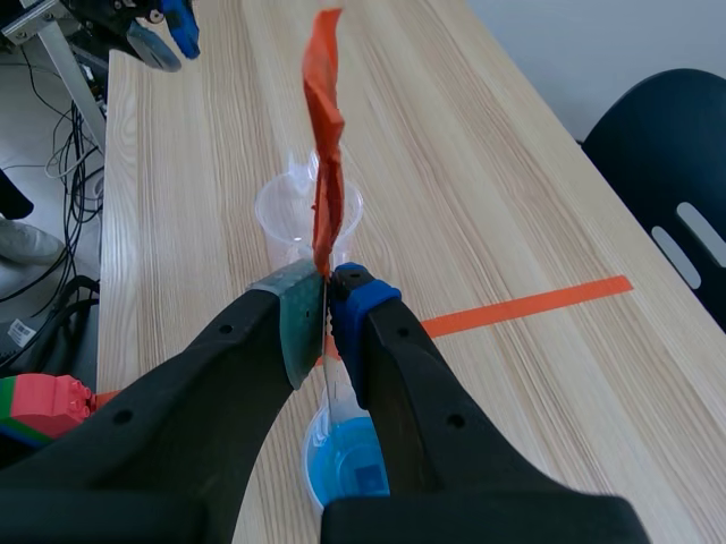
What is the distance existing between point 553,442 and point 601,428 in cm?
4.9

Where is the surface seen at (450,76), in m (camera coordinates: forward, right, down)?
(0.676, 0.123, -0.296)

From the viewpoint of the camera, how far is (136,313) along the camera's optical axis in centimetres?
42.9

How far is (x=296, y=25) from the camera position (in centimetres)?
72.7

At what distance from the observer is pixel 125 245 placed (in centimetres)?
47.1

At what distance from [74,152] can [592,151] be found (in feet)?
4.289

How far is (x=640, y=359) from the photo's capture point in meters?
0.433

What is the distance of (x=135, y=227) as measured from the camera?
484mm

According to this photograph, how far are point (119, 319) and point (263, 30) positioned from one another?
52.8cm

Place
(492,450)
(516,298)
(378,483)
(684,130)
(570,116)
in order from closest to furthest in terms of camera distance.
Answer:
(492,450) → (378,483) → (516,298) → (684,130) → (570,116)

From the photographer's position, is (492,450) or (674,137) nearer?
(492,450)

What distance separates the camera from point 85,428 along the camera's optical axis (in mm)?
61

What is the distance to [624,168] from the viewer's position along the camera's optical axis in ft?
2.217

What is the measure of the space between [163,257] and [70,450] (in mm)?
446

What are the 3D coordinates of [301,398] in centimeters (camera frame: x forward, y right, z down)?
(39.2, -6.1, 11.4)

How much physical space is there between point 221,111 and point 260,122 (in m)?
0.058

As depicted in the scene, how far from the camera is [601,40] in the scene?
37.25 inches

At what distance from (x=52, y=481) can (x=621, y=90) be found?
3.948ft

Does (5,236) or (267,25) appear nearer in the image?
(267,25)

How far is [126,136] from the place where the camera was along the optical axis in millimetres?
561

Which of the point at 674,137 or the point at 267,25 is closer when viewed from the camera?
the point at 674,137

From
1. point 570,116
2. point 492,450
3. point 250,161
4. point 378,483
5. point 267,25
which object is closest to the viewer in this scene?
point 492,450

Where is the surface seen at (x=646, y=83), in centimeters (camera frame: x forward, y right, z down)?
(62.8, 39.5, -26.8)
